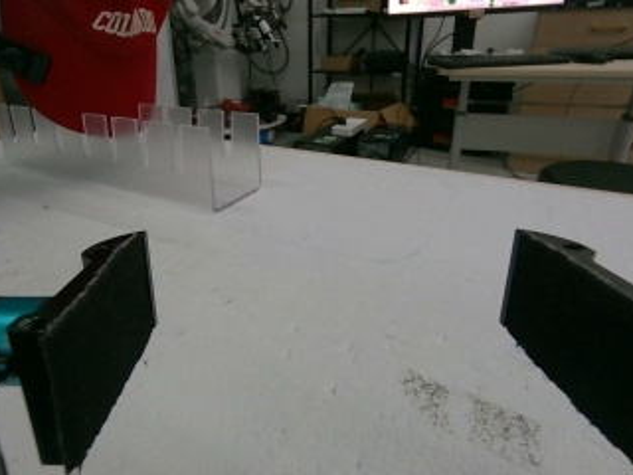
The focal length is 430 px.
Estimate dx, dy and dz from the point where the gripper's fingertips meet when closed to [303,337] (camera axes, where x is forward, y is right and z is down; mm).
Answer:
(92, -6, 41)

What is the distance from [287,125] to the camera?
3.38m

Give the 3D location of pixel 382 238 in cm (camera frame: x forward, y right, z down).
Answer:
(29.8, 4.4, 0.1)

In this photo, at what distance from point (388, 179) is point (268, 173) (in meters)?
0.12

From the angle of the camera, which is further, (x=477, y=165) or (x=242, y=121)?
(x=477, y=165)

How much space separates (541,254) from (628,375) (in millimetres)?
29

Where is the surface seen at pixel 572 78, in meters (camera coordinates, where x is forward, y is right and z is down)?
(1.278, 0.727, -0.455)

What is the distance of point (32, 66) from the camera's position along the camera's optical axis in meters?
0.32

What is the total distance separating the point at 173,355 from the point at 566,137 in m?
1.87

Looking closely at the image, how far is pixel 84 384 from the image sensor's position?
0.07 metres

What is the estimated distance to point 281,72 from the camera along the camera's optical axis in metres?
3.51

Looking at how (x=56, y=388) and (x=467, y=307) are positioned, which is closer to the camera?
(x=56, y=388)

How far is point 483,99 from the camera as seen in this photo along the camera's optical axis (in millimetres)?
2586

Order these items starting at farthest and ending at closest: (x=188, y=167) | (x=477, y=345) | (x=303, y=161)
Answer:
(x=303, y=161), (x=188, y=167), (x=477, y=345)

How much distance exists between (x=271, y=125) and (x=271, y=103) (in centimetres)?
34.5

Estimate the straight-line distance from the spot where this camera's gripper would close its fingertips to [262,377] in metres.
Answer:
0.09

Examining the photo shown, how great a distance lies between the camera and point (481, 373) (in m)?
0.19

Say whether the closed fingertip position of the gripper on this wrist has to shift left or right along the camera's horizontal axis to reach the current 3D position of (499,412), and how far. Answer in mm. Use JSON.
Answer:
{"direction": "right", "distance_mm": 69}

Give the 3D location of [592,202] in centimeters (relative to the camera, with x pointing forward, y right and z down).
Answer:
(35.7, 21.8, -2.8)

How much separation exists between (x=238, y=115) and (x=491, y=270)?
0.23 metres

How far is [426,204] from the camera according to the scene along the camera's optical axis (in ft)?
1.16

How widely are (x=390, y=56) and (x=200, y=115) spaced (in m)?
2.94

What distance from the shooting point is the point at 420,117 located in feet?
9.38

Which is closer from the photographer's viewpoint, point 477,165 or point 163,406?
point 163,406

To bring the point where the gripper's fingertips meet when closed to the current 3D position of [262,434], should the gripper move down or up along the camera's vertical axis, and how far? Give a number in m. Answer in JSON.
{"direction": "down", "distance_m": 0.066}

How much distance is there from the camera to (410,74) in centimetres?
305.3

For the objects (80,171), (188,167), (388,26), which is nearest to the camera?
(188,167)
